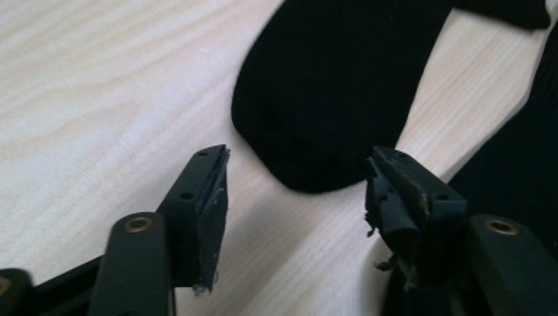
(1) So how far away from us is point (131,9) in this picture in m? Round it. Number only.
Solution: 0.15
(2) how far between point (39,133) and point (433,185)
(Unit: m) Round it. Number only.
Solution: 0.14
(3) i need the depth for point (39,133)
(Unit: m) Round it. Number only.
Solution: 0.12
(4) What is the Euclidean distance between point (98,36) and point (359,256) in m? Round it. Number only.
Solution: 0.15
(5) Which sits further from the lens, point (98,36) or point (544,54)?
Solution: point (544,54)
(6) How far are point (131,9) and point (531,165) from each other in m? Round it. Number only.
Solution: 0.21
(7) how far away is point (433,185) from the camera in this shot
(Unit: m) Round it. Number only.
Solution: 0.08
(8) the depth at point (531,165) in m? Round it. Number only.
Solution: 0.16
